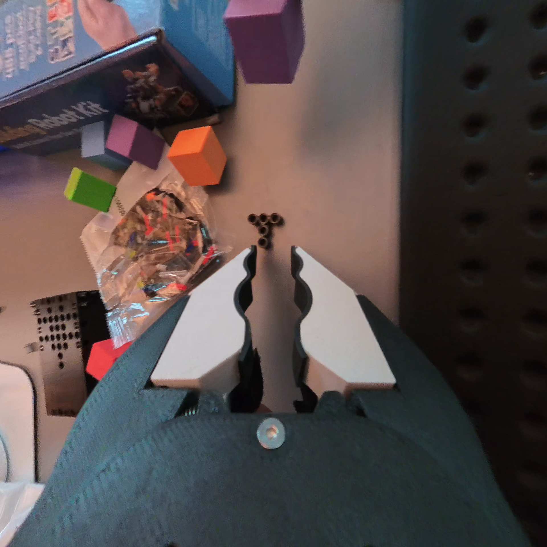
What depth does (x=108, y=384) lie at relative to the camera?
0.204 ft

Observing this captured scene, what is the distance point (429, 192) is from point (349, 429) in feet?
0.38

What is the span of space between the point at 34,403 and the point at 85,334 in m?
0.15

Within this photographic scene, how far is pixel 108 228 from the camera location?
198mm

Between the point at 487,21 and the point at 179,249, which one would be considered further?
the point at 179,249

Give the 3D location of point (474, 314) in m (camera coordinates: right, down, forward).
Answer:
(0.093, 0.019, 0.106)

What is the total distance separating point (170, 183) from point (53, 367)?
19.0cm

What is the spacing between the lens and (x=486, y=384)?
0.10 meters

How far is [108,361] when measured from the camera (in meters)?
0.18

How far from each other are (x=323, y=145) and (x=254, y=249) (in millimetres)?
83

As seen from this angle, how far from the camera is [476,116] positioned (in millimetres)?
105

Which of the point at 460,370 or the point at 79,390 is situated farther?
the point at 79,390

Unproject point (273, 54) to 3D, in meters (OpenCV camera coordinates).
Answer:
(0.000, -0.093, 0.098)

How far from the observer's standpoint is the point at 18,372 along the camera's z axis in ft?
0.83

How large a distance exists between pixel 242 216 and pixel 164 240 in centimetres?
6.7

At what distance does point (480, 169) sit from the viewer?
0.346ft

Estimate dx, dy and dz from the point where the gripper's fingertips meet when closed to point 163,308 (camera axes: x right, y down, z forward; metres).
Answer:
(-0.083, 0.042, 0.021)

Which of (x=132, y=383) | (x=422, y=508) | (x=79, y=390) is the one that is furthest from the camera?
(x=79, y=390)

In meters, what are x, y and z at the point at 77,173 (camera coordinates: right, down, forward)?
(-0.154, -0.079, 0.181)

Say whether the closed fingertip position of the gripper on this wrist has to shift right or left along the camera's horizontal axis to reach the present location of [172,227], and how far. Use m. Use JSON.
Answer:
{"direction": "left", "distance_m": 0.080}

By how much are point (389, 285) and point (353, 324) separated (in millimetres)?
71

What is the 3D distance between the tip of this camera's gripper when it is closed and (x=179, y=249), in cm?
7.6

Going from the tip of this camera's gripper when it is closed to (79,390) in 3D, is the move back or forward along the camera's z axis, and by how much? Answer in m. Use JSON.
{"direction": "forward", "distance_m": 0.039}

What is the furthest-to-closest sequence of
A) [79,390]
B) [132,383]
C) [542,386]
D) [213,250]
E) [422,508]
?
[79,390] → [213,250] → [542,386] → [132,383] → [422,508]

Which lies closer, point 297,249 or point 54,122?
point 297,249

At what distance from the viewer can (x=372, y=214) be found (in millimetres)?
140

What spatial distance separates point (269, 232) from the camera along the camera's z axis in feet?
0.52
